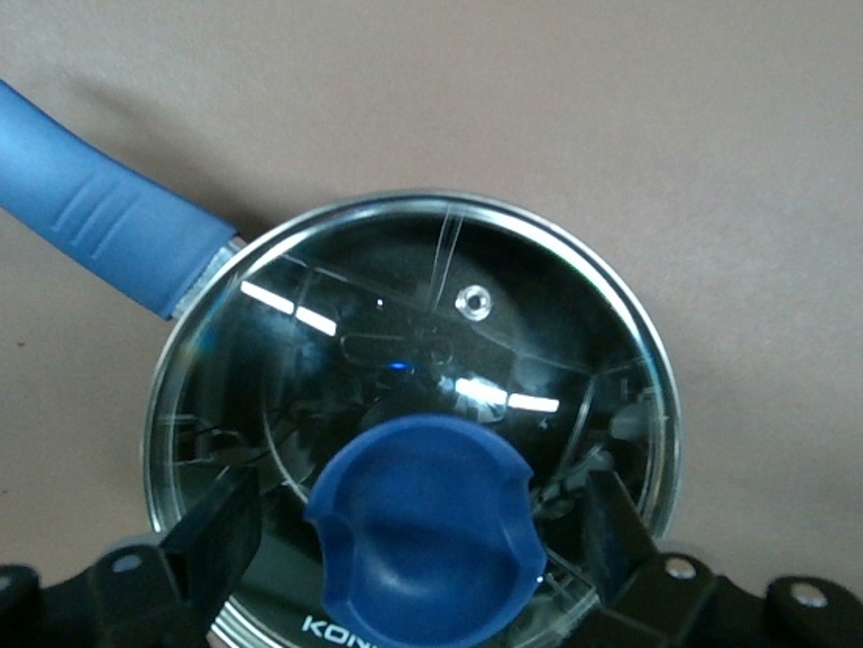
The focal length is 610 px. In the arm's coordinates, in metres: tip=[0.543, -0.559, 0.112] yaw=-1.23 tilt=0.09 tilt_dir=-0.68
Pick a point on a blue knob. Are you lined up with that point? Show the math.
Blue knob: at (423, 531)
Going straight down, the gripper lands at: (422, 508)
Offset right in the picture ≈ 0.000 m
Offset up in the picture ≈ -0.001 m
Picture right, in the arm's axes = (cos(yaw), sin(yaw)) = (cos(-1.23), sin(-1.23)) = (0.334, -0.942)
Picture up, in the arm's axes = (-sin(yaw), cos(yaw)) = (0.942, 0.334)
Move = offset right × picture right + offset up × picture up = 0.000 × (0.334, -0.942) + (-0.001) × (0.942, 0.334) = (-0.001, 0.000) m
New position = tip + move = (0.543, -0.559) + (-0.001, 0.000) = (0.542, -0.559) m
Distance to move = √((-0.001)² + 0.000²) = 0.001 m
Lined up (within 0.02 m)? 0.001 < 0.02, so yes
